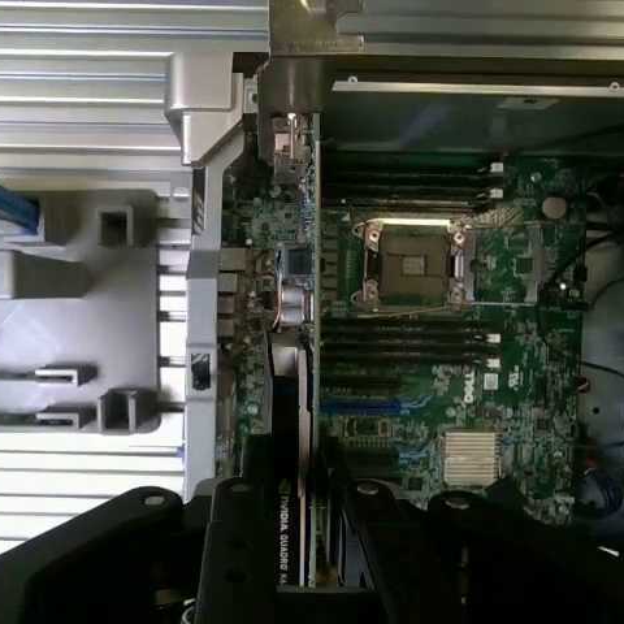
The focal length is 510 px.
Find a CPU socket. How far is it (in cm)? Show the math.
Location: (416, 260)
Edge pixels: (364, 263), (468, 263)
Apparent span = 468 − 364 = 104 px
Actual span ≈ 8.3 cm
Depth = focal length × actual span ÷ apparent span = 510 × 8.3 ÷ 104 = 40.7 cm
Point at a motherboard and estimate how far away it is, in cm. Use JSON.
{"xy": [449, 376], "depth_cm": 42.1}
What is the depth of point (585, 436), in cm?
43.5
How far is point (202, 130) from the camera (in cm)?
27.0
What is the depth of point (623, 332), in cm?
43.3
